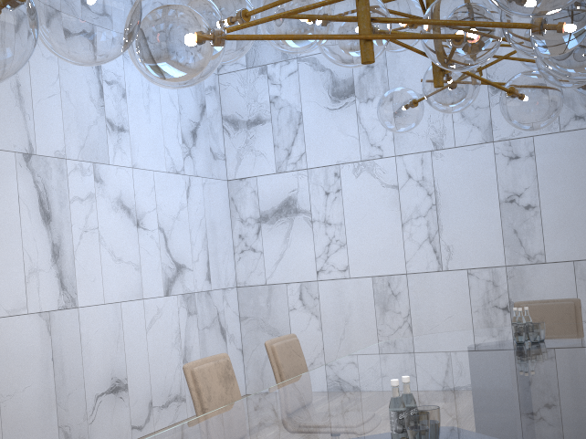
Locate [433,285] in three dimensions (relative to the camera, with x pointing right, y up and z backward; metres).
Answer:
(1.45, -0.68, -8.53)

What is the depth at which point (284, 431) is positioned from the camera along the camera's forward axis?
2.97m

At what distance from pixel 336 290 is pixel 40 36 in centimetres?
711

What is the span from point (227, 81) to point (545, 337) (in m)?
5.30

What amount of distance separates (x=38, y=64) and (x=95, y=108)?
2.56 ft

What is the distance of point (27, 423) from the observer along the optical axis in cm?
589

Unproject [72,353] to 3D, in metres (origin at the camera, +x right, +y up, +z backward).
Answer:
(-1.80, -1.10, -6.47)

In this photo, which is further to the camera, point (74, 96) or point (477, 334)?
point (74, 96)

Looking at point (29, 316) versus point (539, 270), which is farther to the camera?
point (539, 270)

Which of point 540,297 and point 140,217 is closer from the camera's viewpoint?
point 140,217

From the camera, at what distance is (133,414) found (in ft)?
23.5

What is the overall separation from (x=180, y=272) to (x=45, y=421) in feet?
8.16

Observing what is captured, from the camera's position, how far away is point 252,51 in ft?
30.7

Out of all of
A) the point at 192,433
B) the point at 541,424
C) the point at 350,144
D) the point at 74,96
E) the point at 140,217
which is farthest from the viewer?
the point at 350,144

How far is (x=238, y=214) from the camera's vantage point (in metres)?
9.39

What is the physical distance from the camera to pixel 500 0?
2.09 meters

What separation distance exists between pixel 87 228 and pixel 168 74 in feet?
15.9

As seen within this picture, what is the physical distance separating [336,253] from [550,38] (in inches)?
266

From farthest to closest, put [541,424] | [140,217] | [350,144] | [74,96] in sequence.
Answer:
[350,144], [140,217], [74,96], [541,424]

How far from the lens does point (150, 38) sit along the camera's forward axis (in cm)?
217

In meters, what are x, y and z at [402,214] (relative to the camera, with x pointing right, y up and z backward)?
(1.15, 0.05, -8.67)

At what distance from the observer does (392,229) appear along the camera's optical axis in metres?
8.70

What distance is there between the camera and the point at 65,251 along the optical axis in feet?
21.4
